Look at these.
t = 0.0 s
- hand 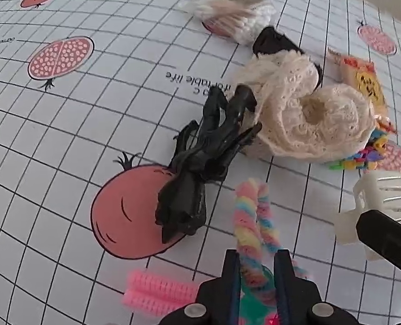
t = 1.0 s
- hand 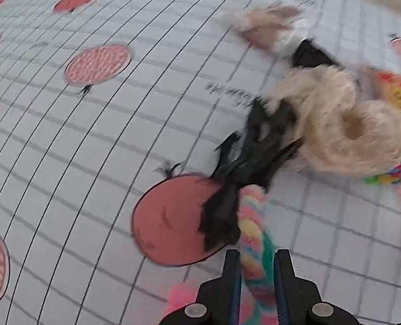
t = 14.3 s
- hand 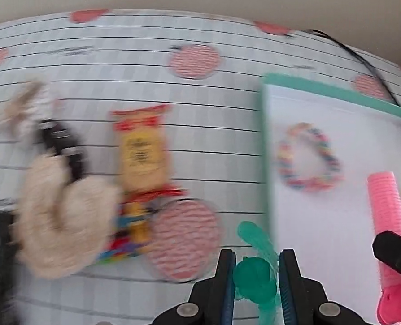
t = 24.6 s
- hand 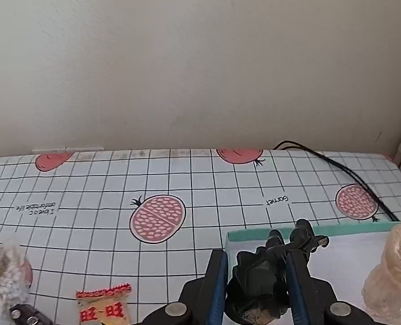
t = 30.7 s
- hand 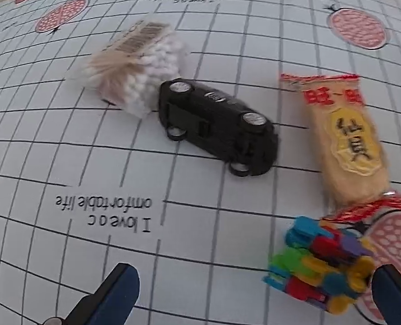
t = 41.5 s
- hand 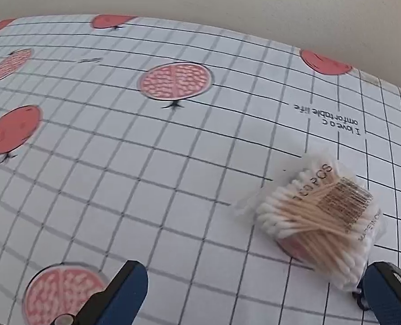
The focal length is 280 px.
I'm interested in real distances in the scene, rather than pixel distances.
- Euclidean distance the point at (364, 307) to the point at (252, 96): 0.200 m.
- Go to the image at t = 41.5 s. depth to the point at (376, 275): 0.083 m.
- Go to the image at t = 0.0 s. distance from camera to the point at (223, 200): 0.179 m.
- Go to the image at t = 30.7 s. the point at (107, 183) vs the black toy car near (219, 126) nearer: The black toy car near (219, 126).
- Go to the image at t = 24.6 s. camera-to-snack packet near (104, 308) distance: 0.202 m.
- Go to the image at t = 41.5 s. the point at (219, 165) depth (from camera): 0.205 m.
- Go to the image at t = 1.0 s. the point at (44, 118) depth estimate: 0.223 m.
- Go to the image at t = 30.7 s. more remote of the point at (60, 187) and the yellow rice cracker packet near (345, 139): The point at (60, 187).
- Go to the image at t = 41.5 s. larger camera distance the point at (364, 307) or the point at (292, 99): The point at (292, 99).
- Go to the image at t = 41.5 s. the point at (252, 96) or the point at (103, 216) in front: The point at (103, 216).
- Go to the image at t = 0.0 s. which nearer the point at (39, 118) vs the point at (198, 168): The point at (198, 168).
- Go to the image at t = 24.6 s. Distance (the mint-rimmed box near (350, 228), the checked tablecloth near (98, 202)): 0.298 m.
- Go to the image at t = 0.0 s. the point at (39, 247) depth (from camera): 0.158 m.
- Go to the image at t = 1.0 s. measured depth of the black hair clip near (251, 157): 0.167 m.
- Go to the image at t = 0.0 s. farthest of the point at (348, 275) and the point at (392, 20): The point at (392, 20).
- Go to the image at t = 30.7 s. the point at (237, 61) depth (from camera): 0.192 m.
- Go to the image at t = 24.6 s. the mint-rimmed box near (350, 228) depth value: 0.260 m.
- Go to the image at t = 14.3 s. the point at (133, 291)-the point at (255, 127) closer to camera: The point at (133, 291).
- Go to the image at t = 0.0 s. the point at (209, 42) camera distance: 0.248 m.
